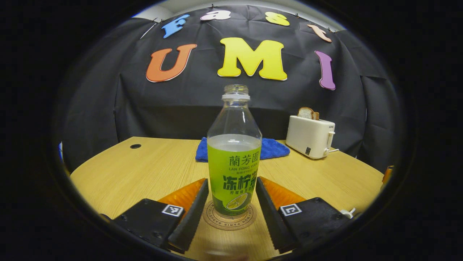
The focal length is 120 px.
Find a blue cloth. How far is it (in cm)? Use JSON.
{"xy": [274, 149], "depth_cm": 37.7}
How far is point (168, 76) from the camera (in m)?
0.441
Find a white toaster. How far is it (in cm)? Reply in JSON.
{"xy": [311, 132], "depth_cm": 32.5}
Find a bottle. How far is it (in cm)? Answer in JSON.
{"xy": [233, 133], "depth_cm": 10.0}
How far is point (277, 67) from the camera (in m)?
0.428
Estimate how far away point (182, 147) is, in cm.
41.3
